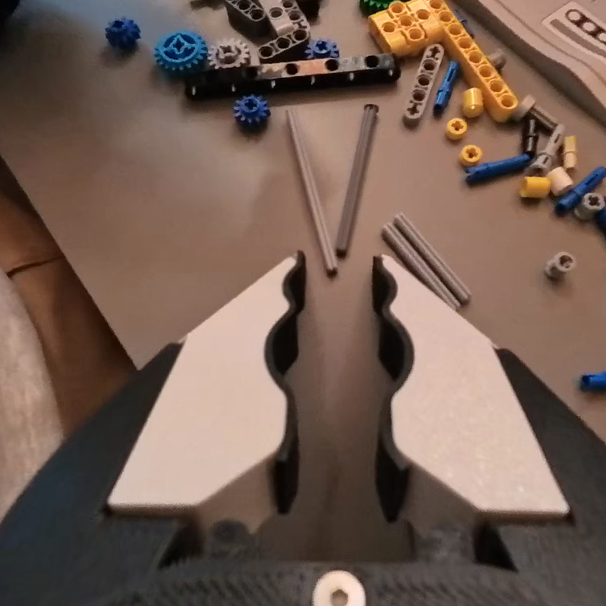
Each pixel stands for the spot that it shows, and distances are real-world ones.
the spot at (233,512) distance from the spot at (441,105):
16.2 cm
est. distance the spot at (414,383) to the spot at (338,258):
8.1 cm
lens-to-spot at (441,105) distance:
16.7 cm
